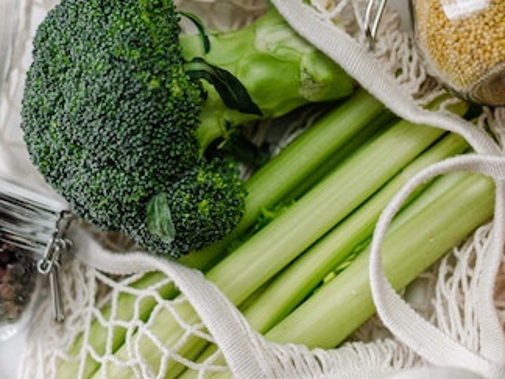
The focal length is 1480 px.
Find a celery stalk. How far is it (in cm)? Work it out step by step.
Location: (318, 211)
Edge pixels: (222, 289), (430, 127)
Apparent size = √((430 - 222)² + (289 - 127)²) = 264 px
True size ≈ 12.0 cm
Distance = focal length × true size / apparent size = 1480 × 12.0 / 264 = 67.3 cm
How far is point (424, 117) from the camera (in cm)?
65.7
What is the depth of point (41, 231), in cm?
66.5
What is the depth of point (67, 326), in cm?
68.5
